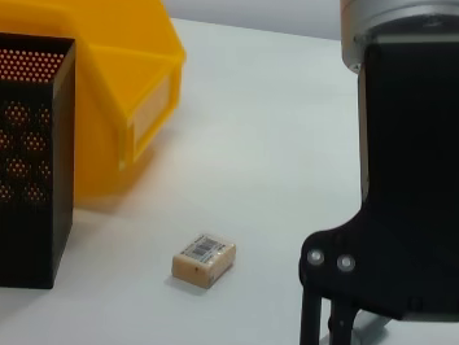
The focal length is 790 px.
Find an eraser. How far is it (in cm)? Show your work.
Pixel: (204, 261)
Edges: (188, 245), (220, 277)
Size in the image = sqrt((220 - 188)**2 + (277 - 245)**2) = 45 px
Real size ~ 2.4 cm
Distance = focal length * real size / size in the image = 790 * 2.4 / 45 = 42.1 cm
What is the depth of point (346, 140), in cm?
60.3
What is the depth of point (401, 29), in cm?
25.4
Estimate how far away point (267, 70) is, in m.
0.743
